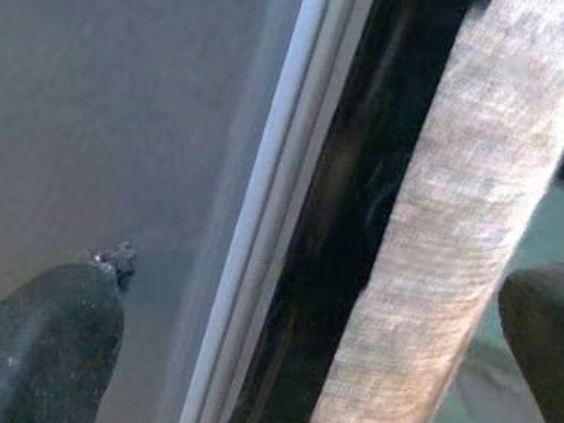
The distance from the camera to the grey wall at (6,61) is 4.0 in.
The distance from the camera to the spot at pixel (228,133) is 4.0 in.
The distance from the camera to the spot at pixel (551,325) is 3.4 in.
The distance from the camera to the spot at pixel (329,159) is 3.7 in.
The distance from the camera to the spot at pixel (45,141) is 4.1 in.
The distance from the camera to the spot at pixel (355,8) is 3.4 in.
